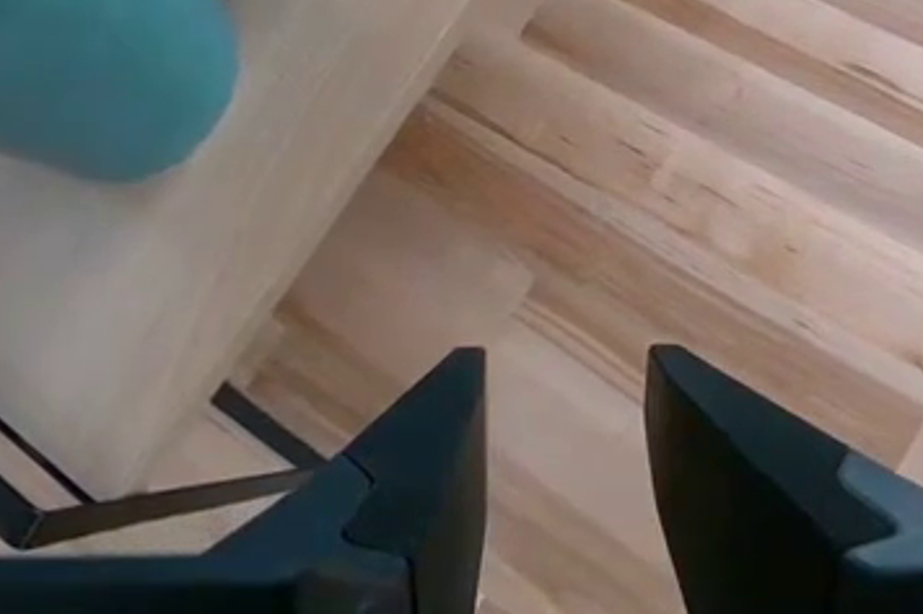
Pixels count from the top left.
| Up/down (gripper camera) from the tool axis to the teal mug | up |
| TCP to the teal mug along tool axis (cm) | 9.7 |
